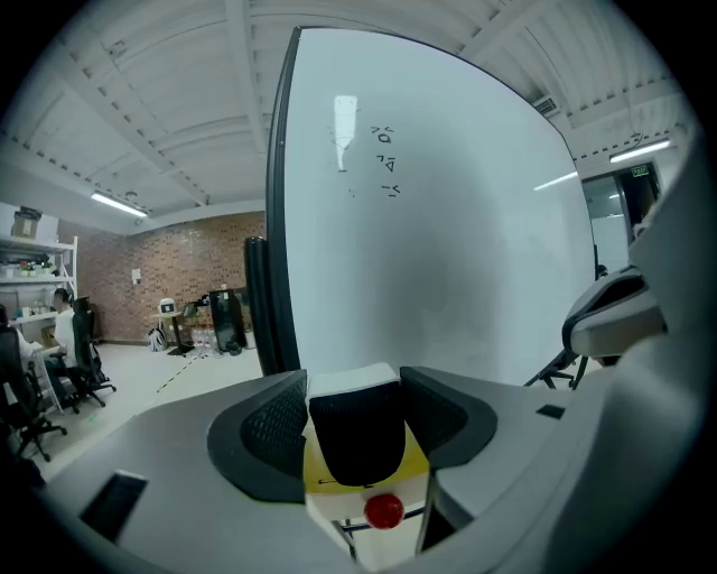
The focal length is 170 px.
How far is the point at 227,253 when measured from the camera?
2.676m

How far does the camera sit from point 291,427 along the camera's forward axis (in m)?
0.068

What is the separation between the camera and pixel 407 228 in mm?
177

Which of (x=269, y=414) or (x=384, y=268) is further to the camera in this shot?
(x=384, y=268)

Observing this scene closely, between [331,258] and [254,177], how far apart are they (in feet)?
10.511

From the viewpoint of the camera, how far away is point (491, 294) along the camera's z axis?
7.93 inches

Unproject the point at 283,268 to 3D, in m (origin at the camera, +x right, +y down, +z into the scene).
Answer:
(-0.071, -0.015, 0.157)

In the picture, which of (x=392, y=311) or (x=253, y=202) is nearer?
(x=392, y=311)

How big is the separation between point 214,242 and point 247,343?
6.470 feet

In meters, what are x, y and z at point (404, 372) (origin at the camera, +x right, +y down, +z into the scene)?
(0.027, 0.050, 0.086)

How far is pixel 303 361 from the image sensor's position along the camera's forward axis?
165 mm

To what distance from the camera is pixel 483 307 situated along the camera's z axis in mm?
200

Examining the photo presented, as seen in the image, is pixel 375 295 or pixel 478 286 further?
pixel 478 286

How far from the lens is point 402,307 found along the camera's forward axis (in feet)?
0.590

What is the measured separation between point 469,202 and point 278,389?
0.911 feet

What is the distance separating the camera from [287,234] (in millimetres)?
158

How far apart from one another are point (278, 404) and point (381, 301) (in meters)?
0.134
